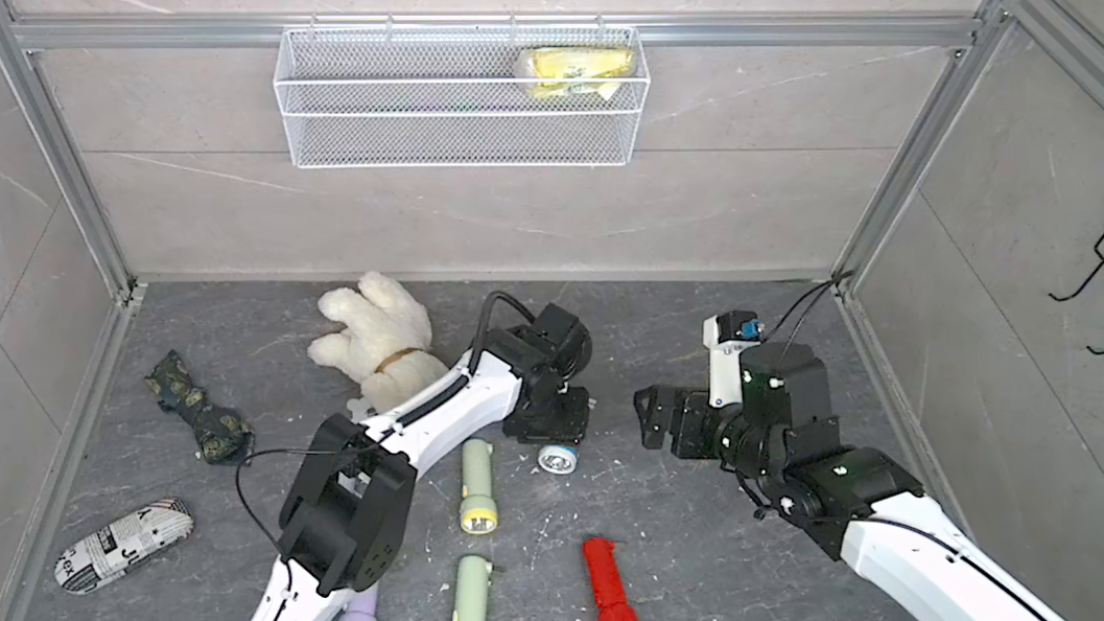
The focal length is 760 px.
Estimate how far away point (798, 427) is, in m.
0.613
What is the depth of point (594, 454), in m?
1.028
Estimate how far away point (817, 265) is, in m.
1.269
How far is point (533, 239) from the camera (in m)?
1.212
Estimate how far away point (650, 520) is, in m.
0.966
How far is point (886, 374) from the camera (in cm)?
117.1
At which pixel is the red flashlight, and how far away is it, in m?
(618, 619), 0.850 m
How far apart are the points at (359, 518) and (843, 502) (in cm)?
36.9
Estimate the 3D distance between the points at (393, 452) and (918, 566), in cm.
38.6
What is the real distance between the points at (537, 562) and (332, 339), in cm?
41.9
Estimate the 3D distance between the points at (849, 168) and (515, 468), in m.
0.660
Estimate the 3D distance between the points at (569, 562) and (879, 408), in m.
0.527
